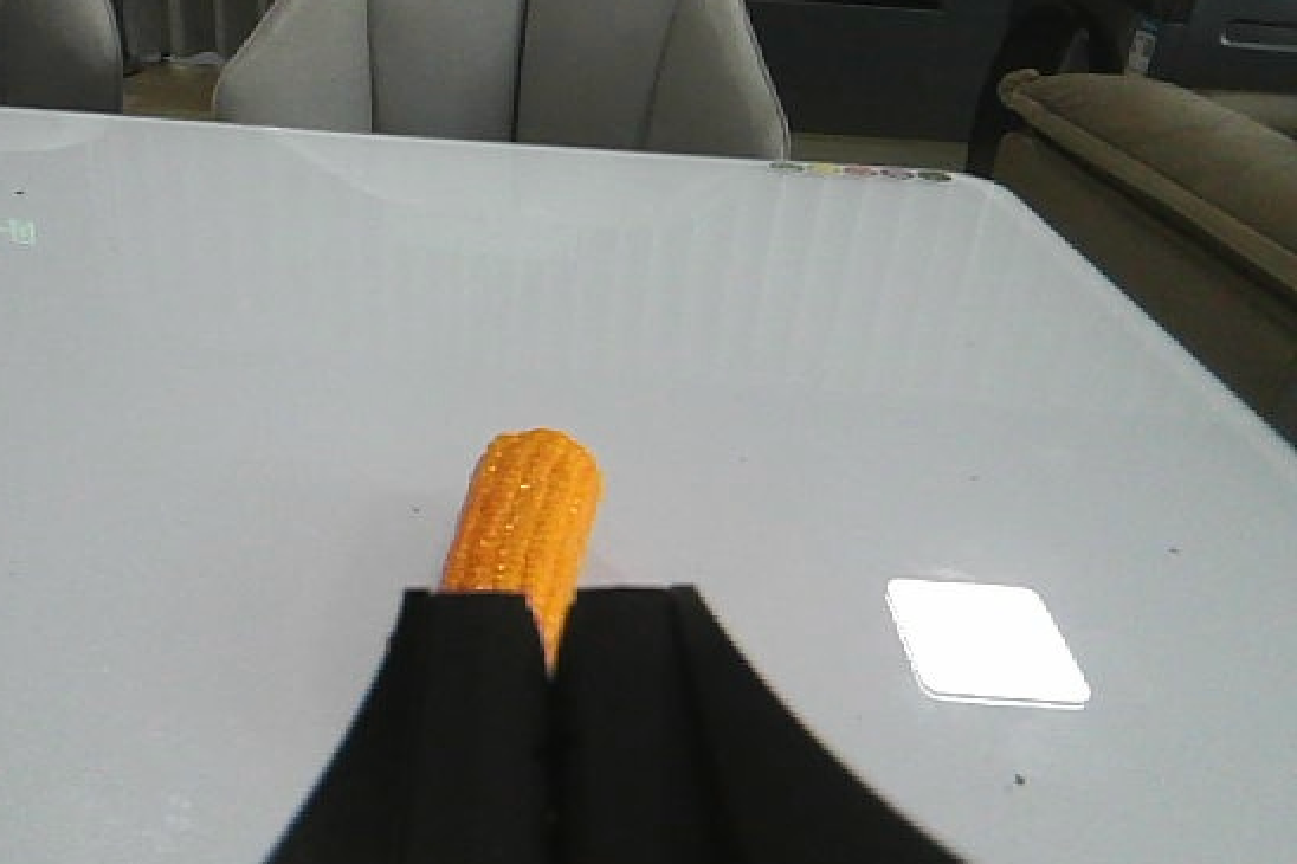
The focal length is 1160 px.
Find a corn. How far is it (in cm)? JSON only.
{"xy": [524, 512], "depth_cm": 37.8}
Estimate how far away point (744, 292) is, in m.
0.66
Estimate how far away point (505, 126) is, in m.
1.04
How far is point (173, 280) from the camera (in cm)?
62.1
